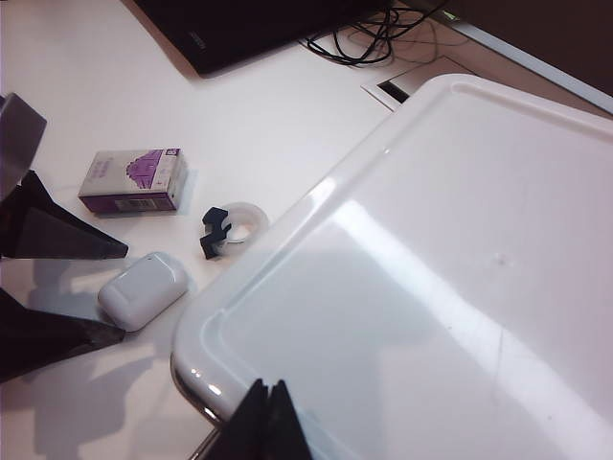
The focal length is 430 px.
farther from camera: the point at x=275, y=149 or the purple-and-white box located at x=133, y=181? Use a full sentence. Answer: Seen from the camera, of the point at x=275, y=149 and the purple-and-white box located at x=133, y=181 the further one is the point at x=275, y=149.
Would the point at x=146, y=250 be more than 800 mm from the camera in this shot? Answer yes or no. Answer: No.
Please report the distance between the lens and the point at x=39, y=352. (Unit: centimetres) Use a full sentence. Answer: The range from the camera to the point at x=39, y=352 is 24.4 cm.
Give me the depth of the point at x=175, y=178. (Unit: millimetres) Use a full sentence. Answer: In camera coordinates, the point at x=175, y=178 has a depth of 371 mm.
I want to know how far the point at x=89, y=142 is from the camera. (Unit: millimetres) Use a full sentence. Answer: The point at x=89, y=142 appears at a camera distance of 443 mm.
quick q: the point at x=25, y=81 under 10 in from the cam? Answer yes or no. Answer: No.
